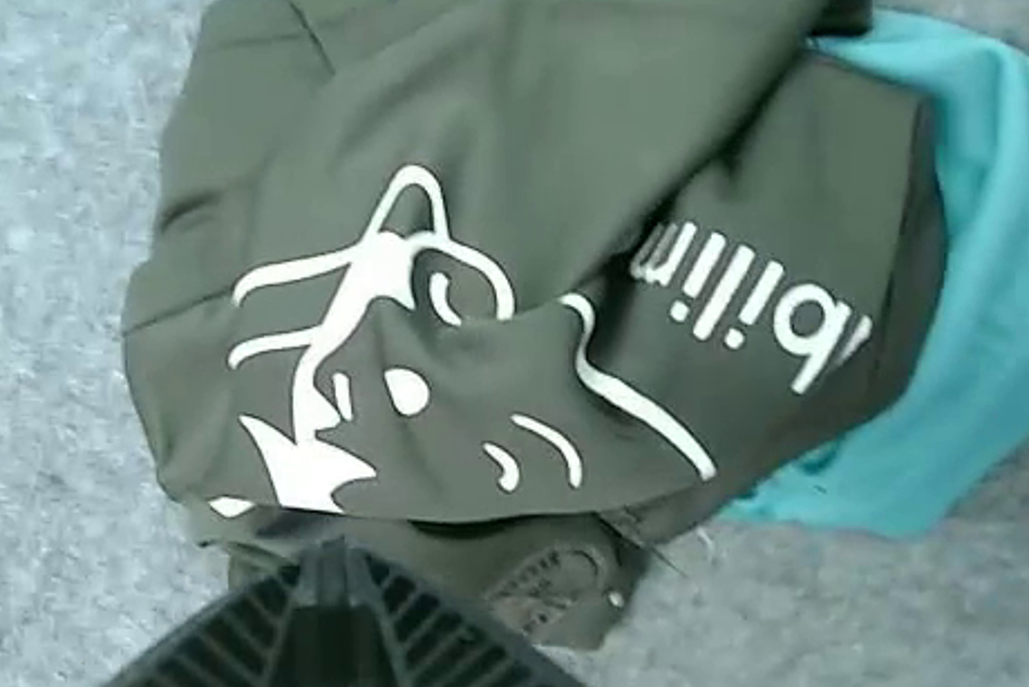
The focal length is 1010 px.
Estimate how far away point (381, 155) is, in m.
0.220
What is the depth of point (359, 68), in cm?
23.3
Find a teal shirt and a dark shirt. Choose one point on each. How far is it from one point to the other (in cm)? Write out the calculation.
Teal shirt: pixel (1012, 262), depth ≈ 21.1 cm
Dark shirt: pixel (475, 240), depth ≈ 20.9 cm
Gap across the image ≈ 11.2 cm
Depth gap = 21.1 - 20.9 = 0.2 cm
Total distance = √(gap across the image² + depth gap²) = √(11.2² + 0.2²) = 11.2 cm
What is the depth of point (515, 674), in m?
0.103
